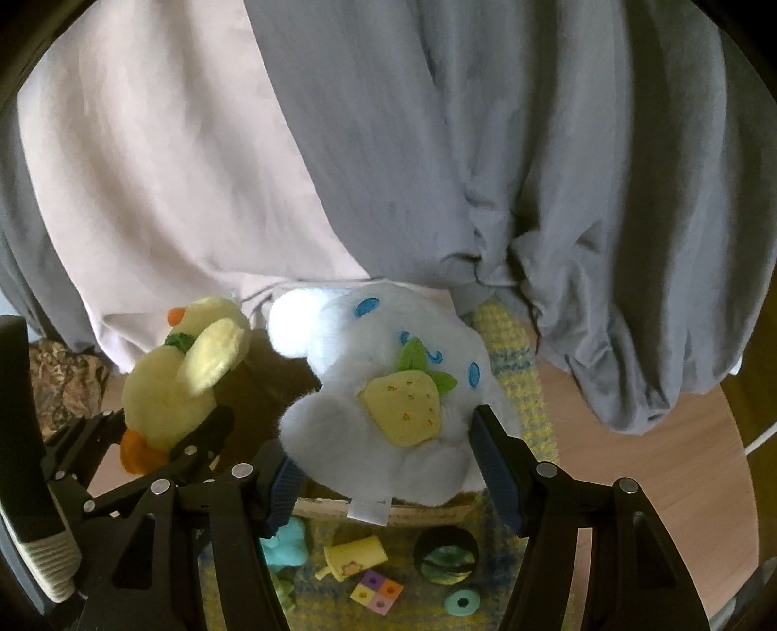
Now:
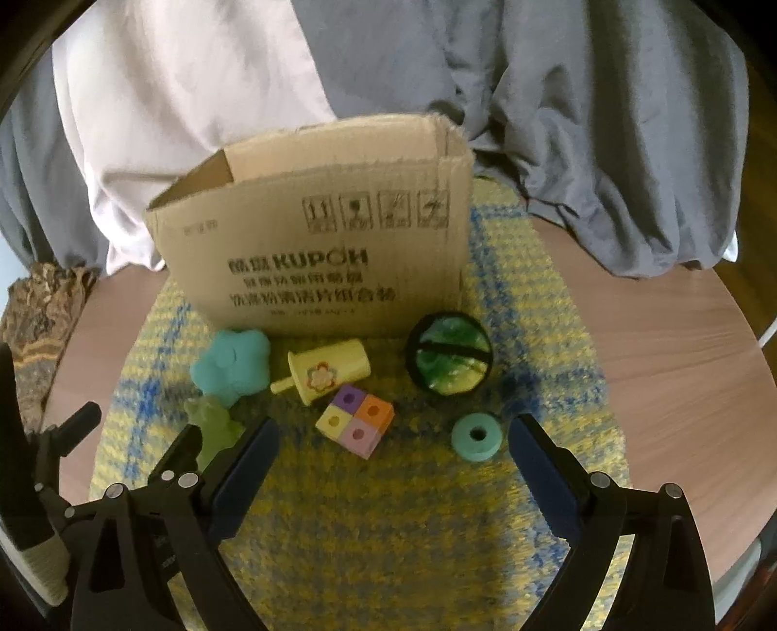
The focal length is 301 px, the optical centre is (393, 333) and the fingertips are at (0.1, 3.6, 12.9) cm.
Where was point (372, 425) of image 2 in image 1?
[390, 598]
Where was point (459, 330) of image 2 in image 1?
[453, 556]
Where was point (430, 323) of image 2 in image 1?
[432, 549]
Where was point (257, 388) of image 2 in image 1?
[298, 562]
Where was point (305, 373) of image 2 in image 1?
[340, 568]
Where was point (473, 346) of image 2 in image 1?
[463, 564]
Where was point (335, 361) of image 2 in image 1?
[362, 559]
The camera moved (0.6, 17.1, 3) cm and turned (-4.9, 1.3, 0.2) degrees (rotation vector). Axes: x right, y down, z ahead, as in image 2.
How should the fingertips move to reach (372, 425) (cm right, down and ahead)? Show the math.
Match in image 1: (390, 598)
Lens distortion: too large to triangulate
Estimated depth ≈ 18.8 cm
Right of the camera ≈ -1.4 cm
Down from the camera ≈ 6.0 cm
Offset = (right, down, depth) − fingertips = (-1.4, 6.0, 18.8) − (0.1, 3.6, 12.9) = (-1.5, 2.4, 5.9) cm
Between the fingers? no
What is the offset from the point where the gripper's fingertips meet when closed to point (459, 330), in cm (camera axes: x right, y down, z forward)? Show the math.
Match in image 1: (453, 556)
Lens distortion: too large to triangulate
Estimated depth ≈ 18.4 cm
Right of the camera = (x − centre x) × depth ÷ focal length = (459 − 393) × 18.4 ÷ 301 = 4.0 cm
Down from the camera = (y − centre y) × depth ÷ focal length = (330 − 333) × 18.4 ÷ 301 = -0.2 cm
Offset = (right, down, depth) − fingertips = (4.0, -0.2, 18.4) − (0.1, 3.6, 12.9) = (3.9, -3.8, 5.5) cm
Between the fingers? no
